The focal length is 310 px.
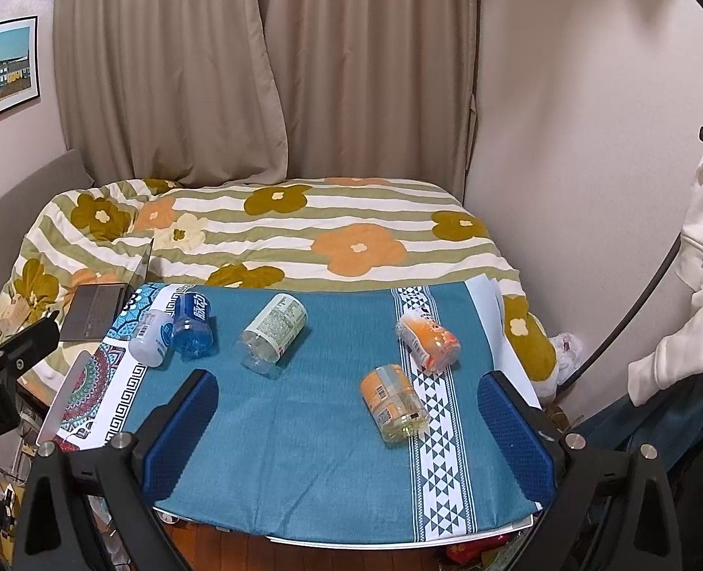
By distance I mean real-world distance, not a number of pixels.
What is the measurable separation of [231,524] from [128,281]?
936 millimetres

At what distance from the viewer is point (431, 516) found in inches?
10.42

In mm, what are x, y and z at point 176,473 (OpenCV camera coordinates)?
(-53, 58, 71)

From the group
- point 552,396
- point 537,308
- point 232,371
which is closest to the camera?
point 232,371

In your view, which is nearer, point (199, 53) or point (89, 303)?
point (89, 303)

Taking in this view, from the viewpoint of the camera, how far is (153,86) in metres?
1.04

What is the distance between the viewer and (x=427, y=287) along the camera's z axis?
573mm

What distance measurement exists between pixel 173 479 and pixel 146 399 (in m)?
0.39

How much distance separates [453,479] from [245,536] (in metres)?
0.24

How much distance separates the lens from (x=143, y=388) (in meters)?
0.37

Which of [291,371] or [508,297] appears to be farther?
[508,297]

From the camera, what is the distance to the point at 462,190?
147.1 cm

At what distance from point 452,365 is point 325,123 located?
4.294 feet

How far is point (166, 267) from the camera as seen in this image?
2.937 ft

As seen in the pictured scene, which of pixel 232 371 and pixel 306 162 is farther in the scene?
pixel 306 162

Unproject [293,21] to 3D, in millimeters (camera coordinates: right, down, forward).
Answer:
(-244, -1147, 968)

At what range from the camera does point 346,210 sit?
3.726ft

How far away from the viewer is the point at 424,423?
1.066 ft

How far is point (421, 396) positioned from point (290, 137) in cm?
136.8

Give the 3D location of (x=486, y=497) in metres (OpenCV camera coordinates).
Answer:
(0.158, 0.244, 0.271)

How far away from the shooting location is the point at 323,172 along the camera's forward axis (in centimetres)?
150.8

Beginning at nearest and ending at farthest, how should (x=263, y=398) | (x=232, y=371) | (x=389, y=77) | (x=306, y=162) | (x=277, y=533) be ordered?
1. (x=277, y=533)
2. (x=263, y=398)
3. (x=232, y=371)
4. (x=389, y=77)
5. (x=306, y=162)

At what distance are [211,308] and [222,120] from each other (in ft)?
3.79
